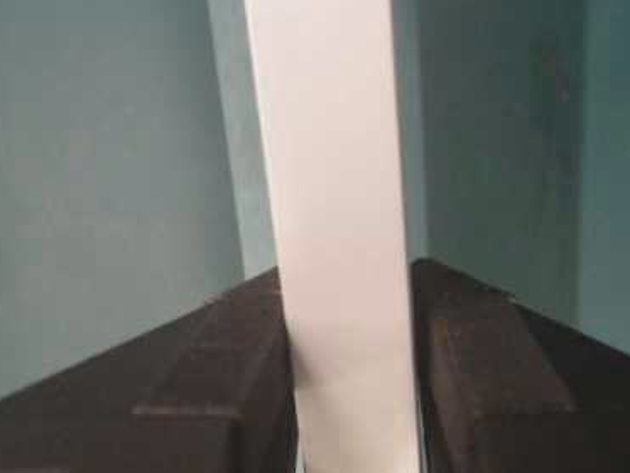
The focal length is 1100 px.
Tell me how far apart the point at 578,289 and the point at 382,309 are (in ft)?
0.386

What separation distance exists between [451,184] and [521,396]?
0.134m

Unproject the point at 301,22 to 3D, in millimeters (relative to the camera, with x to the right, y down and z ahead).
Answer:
(-1, -22, 113)

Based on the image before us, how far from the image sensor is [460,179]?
0.226m

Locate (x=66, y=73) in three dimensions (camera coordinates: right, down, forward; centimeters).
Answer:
(-5.0, -3.3, 22.5)

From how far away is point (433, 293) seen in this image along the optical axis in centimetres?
13.4

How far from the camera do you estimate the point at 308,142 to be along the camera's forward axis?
0.119 m

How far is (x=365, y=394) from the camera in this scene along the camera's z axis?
5.17 inches

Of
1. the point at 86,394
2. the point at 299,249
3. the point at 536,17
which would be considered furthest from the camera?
the point at 536,17

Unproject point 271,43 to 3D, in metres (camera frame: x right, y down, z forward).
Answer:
(-0.005, -0.020, 0.115)

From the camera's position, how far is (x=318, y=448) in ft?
0.444

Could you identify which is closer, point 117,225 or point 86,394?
point 86,394

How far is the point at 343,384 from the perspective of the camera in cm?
13.1

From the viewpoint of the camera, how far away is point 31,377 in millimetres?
255

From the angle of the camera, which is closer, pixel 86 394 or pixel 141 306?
pixel 86 394

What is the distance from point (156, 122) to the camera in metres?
0.228

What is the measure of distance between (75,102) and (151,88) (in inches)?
0.64

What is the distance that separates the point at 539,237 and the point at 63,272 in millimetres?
104

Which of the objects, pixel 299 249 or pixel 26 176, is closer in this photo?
pixel 299 249

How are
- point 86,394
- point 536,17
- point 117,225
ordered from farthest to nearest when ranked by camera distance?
1. point 117,225
2. point 536,17
3. point 86,394

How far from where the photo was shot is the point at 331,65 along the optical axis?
0.115 meters

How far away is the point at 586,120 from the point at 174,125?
8.4 cm

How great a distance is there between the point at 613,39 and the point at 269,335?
0.408ft
